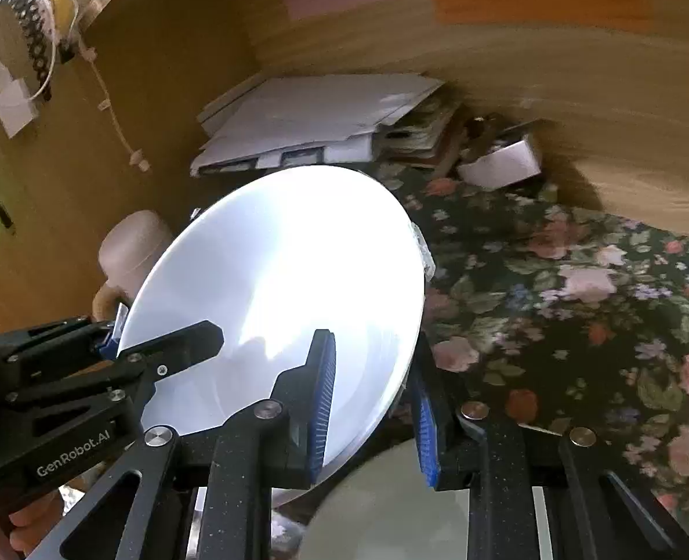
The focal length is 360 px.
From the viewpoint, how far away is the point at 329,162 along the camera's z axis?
0.278 meters

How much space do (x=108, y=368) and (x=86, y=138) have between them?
0.285m

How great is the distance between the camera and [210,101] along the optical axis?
0.380 meters

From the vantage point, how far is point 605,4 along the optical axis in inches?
6.57

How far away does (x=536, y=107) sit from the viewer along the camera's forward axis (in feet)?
0.931

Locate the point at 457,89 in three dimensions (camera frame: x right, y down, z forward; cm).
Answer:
(11.5, -19.5, 31.8)

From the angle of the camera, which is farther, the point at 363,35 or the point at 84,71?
the point at 363,35

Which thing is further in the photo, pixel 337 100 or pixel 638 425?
pixel 337 100

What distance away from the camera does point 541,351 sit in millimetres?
243

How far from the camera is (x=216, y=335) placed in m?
0.165

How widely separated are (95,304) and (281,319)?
243 millimetres

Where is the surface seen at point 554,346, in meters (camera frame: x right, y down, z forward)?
(0.161, 0.054, 0.241)

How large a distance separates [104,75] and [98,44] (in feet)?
0.114

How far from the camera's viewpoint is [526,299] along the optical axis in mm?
275

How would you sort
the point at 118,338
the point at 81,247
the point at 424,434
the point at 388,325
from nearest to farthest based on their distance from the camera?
the point at 424,434, the point at 388,325, the point at 118,338, the point at 81,247

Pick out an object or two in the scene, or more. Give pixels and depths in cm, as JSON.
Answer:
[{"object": "white plate", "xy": [405, 538], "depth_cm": 18.4}, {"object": "small box", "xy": [503, 161], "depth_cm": 27.8}]

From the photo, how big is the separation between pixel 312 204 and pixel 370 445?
17.5 centimetres

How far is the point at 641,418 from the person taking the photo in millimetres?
176
